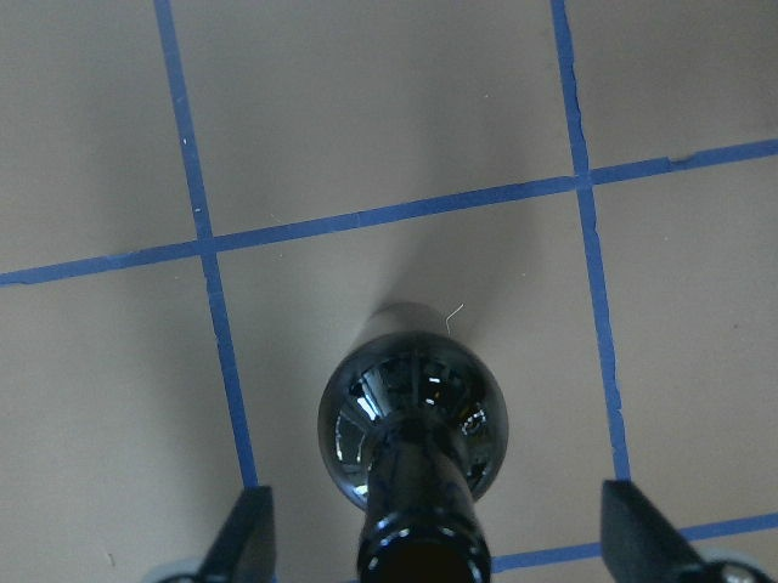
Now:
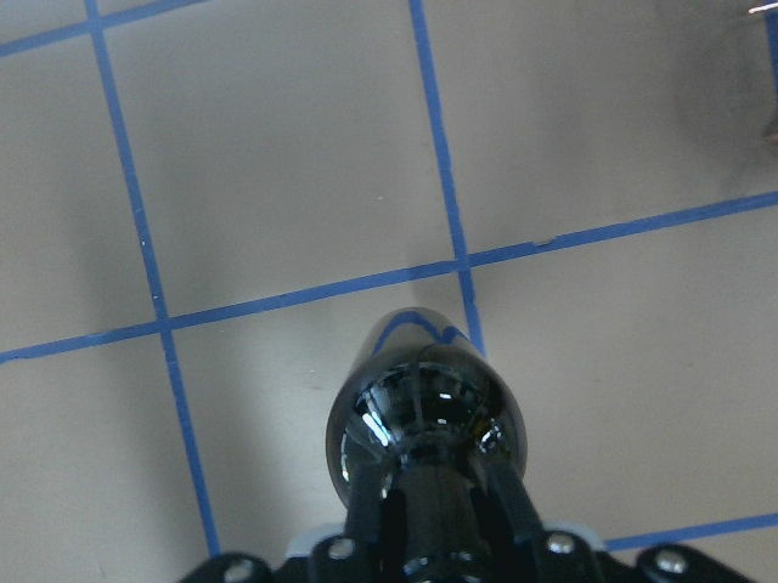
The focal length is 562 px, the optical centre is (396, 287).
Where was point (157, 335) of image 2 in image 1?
[197, 258]
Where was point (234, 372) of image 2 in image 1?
[292, 307]
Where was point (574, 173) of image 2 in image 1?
[722, 75]
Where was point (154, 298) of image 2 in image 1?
[196, 211]
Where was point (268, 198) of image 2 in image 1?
[346, 91]
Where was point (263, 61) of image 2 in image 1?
out of view
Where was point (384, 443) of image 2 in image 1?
moved
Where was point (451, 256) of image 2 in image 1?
[570, 171]
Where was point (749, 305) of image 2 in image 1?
out of view
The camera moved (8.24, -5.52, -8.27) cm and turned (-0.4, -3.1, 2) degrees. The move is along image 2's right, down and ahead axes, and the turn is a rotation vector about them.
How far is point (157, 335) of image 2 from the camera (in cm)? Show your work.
Same point in image 1: (197, 258)
Lens distortion: small
With the camera's turn undone = (197, 258) rotated by (0.4, 3.1, -2) degrees = (230, 261)
Shift in y = 261 - 335 = -74 px
Pixels from centre = 261 - 287 = -26 px
Depth = (focal length * move down - pixels from centre * move ahead) / shift = (562 * (-5.52) - (-26) * (-8.27)) / (-74) = (-3102.24 - 215.02) / (-74) = -3317.26 / (-74) = 44.8 cm
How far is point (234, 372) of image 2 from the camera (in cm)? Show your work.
Same point in image 1: (292, 307)
Lens distortion: small
With the camera's turn undone = (292, 307) rotated by (0.4, 3.1, -2) degrees = (324, 306)
Shift in x = 324 - 234 = 90 px
Pixels from centre = 324 - 396 = -72 px
Depth = (focal length * move right - pixels from centre * move ahead) / shift = (562 * 8.24 - (-72) * (-8.27)) / 90 = (4630.88 - 595.44) / 90 = 4035.44 / 90 = 44.8 cm
